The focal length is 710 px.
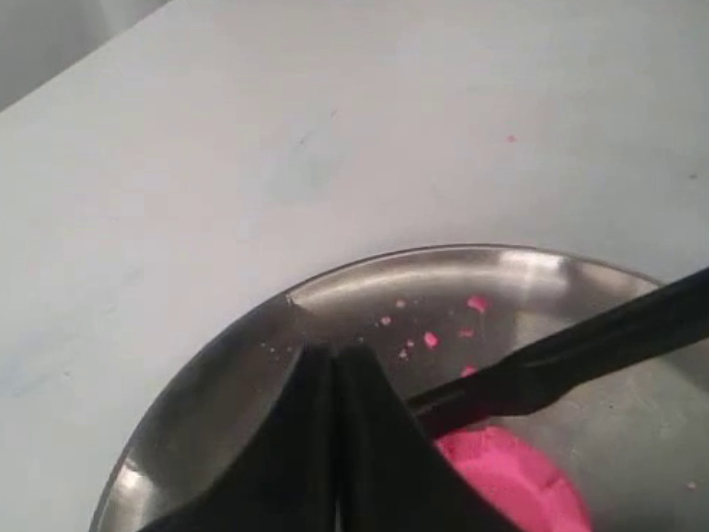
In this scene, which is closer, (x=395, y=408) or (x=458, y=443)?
(x=395, y=408)

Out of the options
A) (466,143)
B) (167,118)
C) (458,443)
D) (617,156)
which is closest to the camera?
(458,443)

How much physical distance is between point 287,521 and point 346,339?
250mm

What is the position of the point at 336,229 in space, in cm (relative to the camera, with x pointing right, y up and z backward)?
(-1.0, 2.0, -38.8)

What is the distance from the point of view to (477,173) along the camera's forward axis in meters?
0.413

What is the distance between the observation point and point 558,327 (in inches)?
12.27

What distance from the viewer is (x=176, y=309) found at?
35.5 centimetres

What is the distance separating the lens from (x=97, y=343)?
343 mm

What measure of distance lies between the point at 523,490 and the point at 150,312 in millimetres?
207

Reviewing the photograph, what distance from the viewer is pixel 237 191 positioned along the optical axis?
42.7cm

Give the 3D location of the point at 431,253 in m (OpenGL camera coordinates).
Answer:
(0.037, 0.006, -0.340)

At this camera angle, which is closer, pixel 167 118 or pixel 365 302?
pixel 365 302

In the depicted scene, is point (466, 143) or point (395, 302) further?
point (466, 143)

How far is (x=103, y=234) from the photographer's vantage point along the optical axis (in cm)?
40.9

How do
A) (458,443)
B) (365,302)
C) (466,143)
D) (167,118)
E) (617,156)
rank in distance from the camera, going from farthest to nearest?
1. (167,118)
2. (466,143)
3. (617,156)
4. (365,302)
5. (458,443)

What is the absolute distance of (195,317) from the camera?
1.143 feet

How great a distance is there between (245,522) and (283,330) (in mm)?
252

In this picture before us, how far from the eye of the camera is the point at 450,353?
30.9cm

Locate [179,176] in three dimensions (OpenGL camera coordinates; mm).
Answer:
(-112, 57, -446)

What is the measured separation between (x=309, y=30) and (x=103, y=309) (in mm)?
338

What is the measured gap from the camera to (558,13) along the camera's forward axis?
1.851 ft

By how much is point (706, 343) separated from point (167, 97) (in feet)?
1.333

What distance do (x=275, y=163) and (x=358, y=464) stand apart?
37.7 cm
